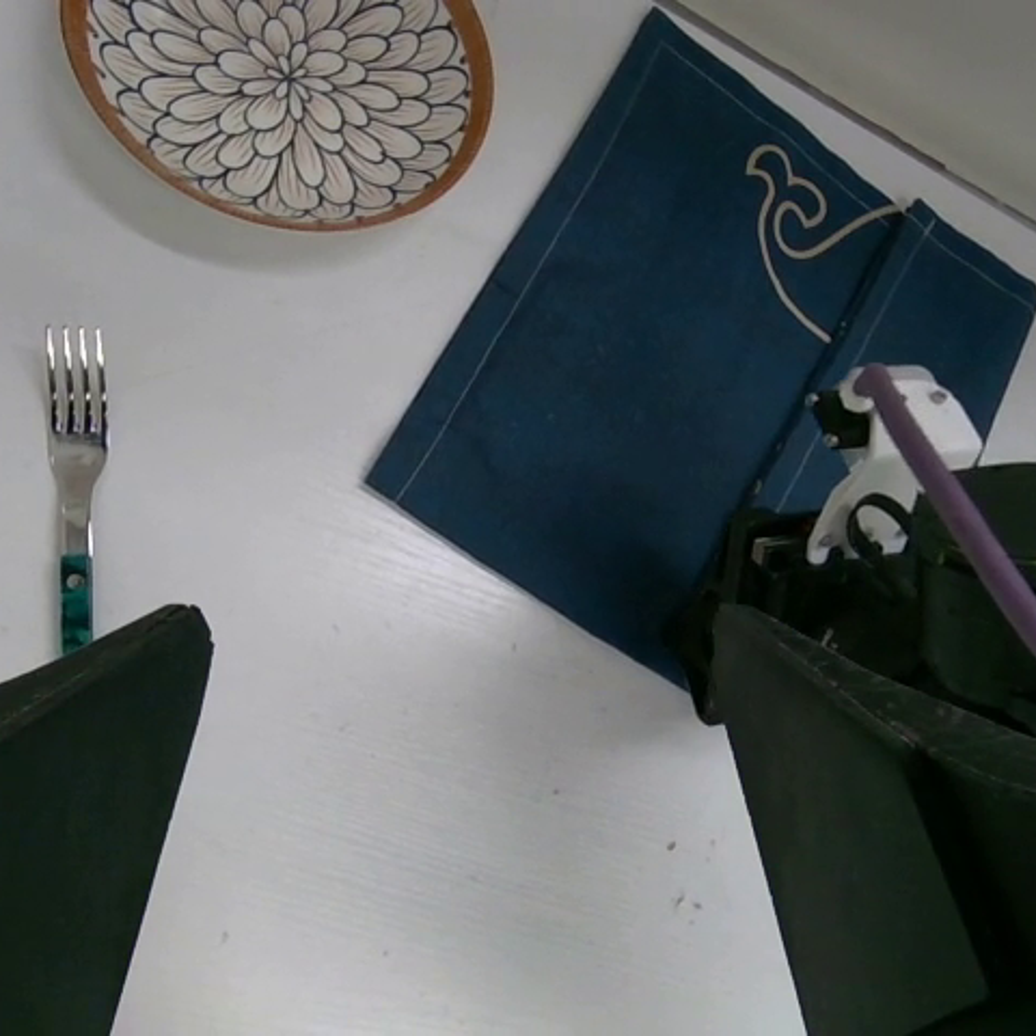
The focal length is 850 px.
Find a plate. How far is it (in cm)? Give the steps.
Location: (292, 113)
Edges: (100, 115), (488, 115)
Size in pixels = 488 − 100 = 388 px
Physical size ≈ 18.7 cm
Distance from the camera = focal length × physical size ÷ size in pixels = 850 × 18.7 ÷ 388 = 41.0 cm
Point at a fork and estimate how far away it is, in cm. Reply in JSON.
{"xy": [80, 432], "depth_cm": 37.3}
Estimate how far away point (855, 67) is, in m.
0.557
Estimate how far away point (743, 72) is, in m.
0.546
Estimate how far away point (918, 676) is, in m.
0.275
